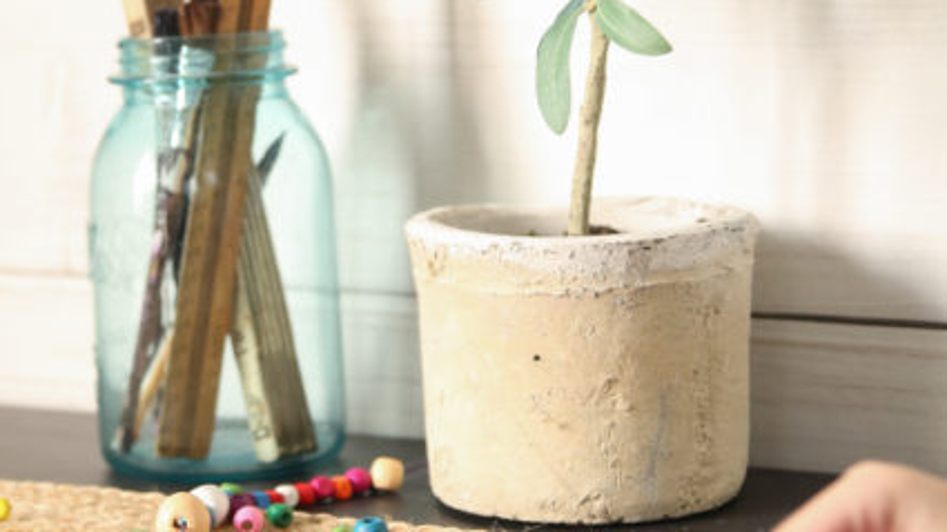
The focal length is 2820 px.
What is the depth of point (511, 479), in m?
1.07
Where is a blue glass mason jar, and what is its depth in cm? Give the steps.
Location: (215, 268)
Edge pixels: (201, 36), (223, 477)
Apparent size = sqrt((223 - 201)^2 + (477 - 36)^2) = 442 px
True size: about 18.5 cm
Depth = focal length * true size / apparent size = 2820 * 18.5 / 442 = 118.0 cm
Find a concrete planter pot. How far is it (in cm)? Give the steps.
Location: (584, 359)
Edge pixels: (424, 355), (749, 368)
Apparent size = sqrt((749 - 424)^2 + (368 - 355)^2) = 325 px
True size: about 12.3 cm
Depth = focal length * true size / apparent size = 2820 * 12.3 / 325 = 106.7 cm
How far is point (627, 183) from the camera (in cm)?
118.5
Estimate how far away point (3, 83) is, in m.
1.37
